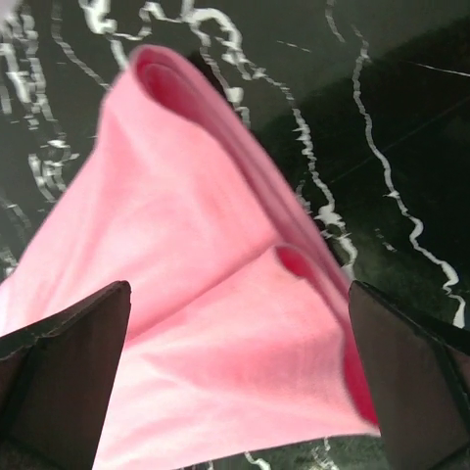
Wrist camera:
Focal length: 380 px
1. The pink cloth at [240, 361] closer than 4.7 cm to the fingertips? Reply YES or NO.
NO
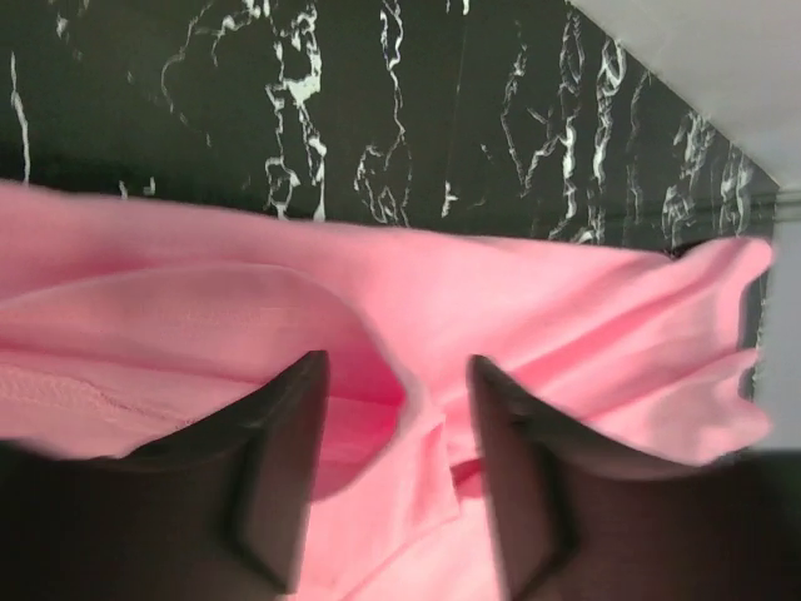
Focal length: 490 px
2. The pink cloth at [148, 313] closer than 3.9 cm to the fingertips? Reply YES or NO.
NO
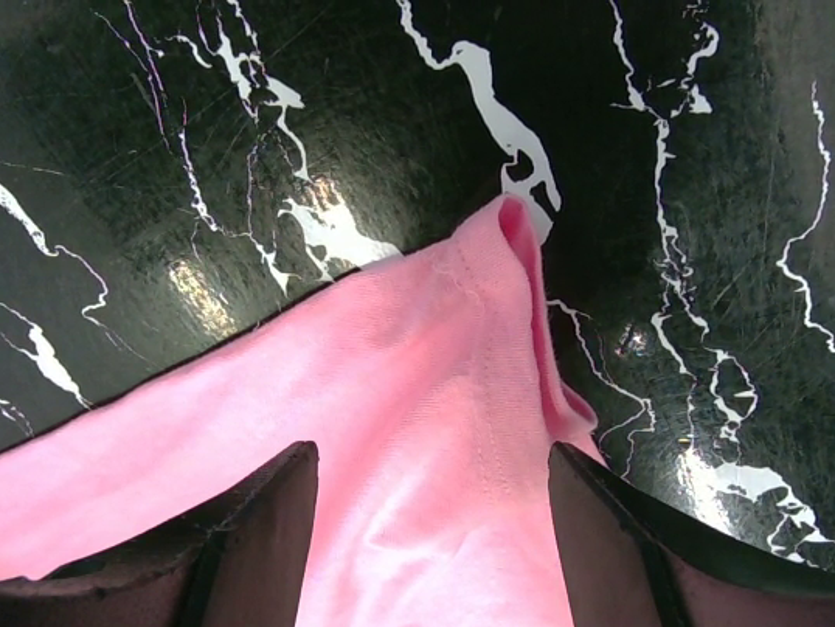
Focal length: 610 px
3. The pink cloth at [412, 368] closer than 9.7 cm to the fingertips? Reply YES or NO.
YES
